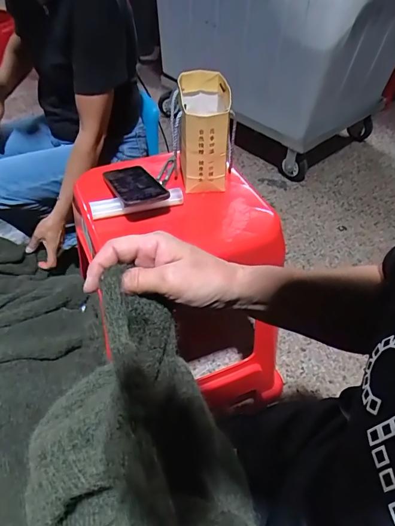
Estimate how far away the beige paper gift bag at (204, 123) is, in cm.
70.9
